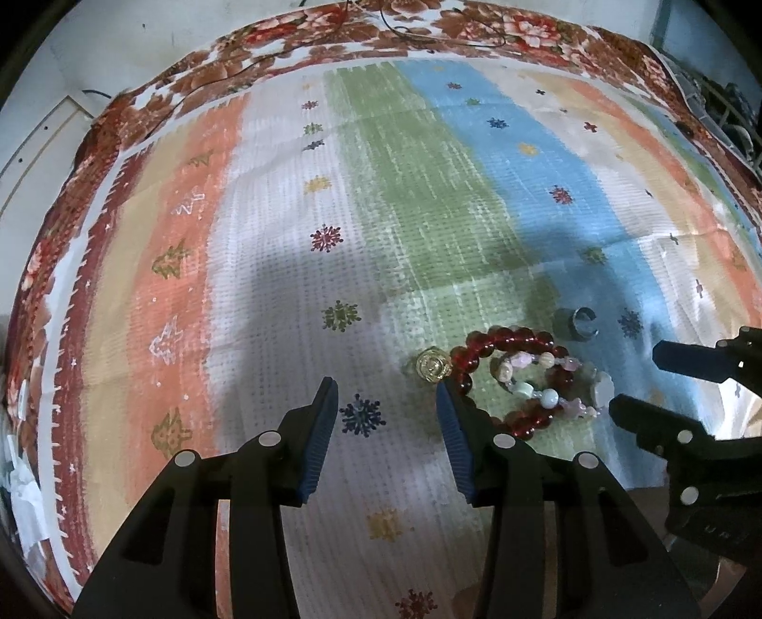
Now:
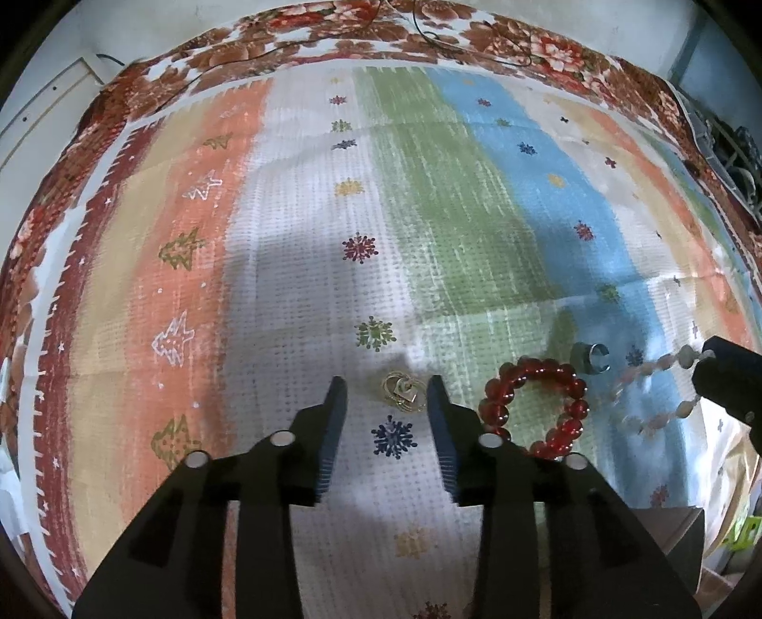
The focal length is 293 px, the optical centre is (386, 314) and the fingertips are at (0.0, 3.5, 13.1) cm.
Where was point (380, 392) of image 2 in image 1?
[347, 371]
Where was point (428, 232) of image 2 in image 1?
[392, 215]
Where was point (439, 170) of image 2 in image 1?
[404, 155]
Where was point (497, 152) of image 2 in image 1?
[465, 130]
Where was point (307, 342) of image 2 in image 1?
[279, 329]
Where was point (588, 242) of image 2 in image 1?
[567, 205]
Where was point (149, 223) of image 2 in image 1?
[143, 242]
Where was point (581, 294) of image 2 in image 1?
[561, 259]
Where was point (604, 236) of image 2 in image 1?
[584, 198]
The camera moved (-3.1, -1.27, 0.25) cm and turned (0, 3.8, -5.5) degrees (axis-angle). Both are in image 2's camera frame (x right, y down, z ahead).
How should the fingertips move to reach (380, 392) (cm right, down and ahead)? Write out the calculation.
Same point in image 1: (347, 371)
Lens distortion: small
With the camera's turn undone = (347, 371) rotated by (0, -3.8, 5.5) degrees = (322, 367)
Shift in x = 322 - 380 = -58 px
Pixels from centre = 322 - 386 = -64 px
Depth = (focal length * move right - pixels from centre * move ahead) / shift = (293 * (-3.1) - (-64) * 0.25) / (-58) = (-908.3 - (-16)) / (-58) = -892.3 / (-58) = 15.4 cm
Right of the camera = (x - centre x) * depth / focal length = (380 - 386) * 15.4 / 293 = -0.3 cm
Down from the camera = (y - centre y) * depth / focal length = (392 - 314) * 15.4 / 293 = 4.1 cm
Offset = (right, down, depth) - fingertips = (-0.3, 4.1, 15.4) - (0.0, 3.5, 13.1) = (-0.3, 0.6, 2.3) cm
Between the fingers? no
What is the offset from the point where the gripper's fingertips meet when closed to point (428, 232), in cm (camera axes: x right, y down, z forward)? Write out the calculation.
Same point in image 1: (392, 215)
Lens distortion: small
With the camera's turn undone = (392, 215) rotated by (0, -3.8, 5.5) degrees = (382, 215)
Shift in x = 382 - 428 = -46 px
Pixels from centre = 382 - 386 = -4 px
Depth = (focal length * move right - pixels from centre * move ahead) / shift = (293 * (-3.1) - (-4) * 0.25) / (-46) = (-908.3 - (-1)) / (-46) = -907.3 / (-46) = 19.7 cm
Right of the camera ~ 2.9 cm
Down from the camera ~ -5.7 cm
Offset = (right, down, depth) - fingertips = (2.9, -5.7, 19.7) - (0.0, 3.5, 13.1) = (2.9, -9.2, 6.6) cm
Between the fingers? no
